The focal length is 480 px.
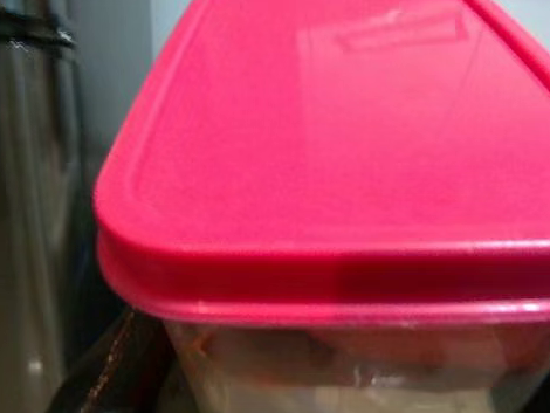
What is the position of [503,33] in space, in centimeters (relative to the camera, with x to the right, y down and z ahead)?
(3.7, -2.8, 7.5)

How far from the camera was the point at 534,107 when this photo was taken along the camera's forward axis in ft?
0.200

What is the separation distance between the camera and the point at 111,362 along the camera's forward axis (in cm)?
6.2

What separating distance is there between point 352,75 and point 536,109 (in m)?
0.026

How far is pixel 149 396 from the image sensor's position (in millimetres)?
61

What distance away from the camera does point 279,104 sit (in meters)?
0.064

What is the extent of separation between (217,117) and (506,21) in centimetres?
5.2

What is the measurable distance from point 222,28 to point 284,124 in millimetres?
30

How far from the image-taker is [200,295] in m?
0.051

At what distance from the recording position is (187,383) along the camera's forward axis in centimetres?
6.7

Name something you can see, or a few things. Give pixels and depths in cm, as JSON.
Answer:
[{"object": "box", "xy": [382, 206], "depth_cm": 5.1}]

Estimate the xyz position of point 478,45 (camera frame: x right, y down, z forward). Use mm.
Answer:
(32, -26, 74)

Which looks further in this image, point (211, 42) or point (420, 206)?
point (211, 42)

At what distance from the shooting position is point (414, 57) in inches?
2.87

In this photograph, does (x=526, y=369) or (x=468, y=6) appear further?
(x=468, y=6)

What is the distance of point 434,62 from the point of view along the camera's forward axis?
71mm
